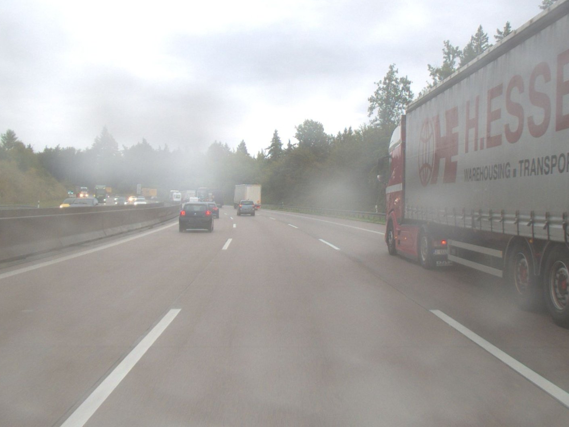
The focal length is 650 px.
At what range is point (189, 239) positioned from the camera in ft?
84.5

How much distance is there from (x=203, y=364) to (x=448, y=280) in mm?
8886

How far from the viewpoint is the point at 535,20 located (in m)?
8.90

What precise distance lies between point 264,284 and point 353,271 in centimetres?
303

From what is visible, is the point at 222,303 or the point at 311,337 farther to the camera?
the point at 222,303

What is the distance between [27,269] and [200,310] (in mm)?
6937

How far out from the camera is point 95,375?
19.0 ft

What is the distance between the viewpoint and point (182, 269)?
48.7 feet

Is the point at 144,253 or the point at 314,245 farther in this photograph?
the point at 314,245

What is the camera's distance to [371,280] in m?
12.7

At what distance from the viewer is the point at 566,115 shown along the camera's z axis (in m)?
8.06

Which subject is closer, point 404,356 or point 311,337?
point 404,356

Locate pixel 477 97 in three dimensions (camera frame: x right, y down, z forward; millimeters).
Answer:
(3479, -1987, 11607)

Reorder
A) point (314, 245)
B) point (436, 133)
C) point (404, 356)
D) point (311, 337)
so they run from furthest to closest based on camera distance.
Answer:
1. point (314, 245)
2. point (436, 133)
3. point (311, 337)
4. point (404, 356)

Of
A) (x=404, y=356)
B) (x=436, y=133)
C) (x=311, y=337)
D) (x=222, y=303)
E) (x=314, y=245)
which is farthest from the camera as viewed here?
(x=314, y=245)

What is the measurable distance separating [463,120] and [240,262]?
6.83 meters

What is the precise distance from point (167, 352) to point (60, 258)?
11654 millimetres

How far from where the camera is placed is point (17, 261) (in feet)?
53.9

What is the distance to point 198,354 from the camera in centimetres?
657

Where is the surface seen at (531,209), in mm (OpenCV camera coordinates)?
(3455, -49, 9019)

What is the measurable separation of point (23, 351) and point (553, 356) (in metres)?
5.46

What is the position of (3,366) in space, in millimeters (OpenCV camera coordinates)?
(-2641, 1364, 6161)

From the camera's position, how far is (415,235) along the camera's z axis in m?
14.2
